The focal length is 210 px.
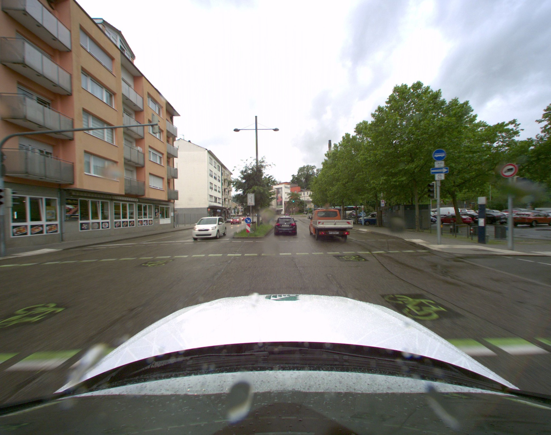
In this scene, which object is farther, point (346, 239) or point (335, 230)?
point (335, 230)

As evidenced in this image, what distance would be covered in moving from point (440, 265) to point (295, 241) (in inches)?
283

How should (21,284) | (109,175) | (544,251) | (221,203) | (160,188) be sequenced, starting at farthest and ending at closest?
(221,203) > (160,188) > (109,175) > (544,251) > (21,284)

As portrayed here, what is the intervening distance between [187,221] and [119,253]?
27012 mm

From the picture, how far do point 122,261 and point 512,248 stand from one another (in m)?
16.9

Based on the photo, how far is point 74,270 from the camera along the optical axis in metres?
6.26

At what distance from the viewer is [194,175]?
4574 cm

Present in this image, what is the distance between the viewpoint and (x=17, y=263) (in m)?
7.84

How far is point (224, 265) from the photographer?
656cm

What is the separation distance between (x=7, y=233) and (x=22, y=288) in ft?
34.5

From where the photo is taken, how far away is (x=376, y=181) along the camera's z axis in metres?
17.4

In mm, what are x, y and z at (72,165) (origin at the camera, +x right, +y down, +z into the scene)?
(-13751, -3349, 13730)

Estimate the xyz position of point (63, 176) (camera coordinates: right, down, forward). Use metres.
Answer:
(-13.87, -2.53, 13.26)

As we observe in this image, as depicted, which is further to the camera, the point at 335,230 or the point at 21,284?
the point at 335,230

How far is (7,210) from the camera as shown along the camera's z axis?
11.0 m

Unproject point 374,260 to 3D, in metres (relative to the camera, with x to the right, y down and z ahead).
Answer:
(3.24, 1.49, 7.05)

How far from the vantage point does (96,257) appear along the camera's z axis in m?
8.25

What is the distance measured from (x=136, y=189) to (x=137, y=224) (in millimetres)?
3959

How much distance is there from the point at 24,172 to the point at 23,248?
402 centimetres

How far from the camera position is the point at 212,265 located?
21.1ft

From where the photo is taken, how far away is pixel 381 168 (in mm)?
18973

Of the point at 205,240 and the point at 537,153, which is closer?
the point at 205,240

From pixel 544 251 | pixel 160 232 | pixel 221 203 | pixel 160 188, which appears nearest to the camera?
pixel 544 251
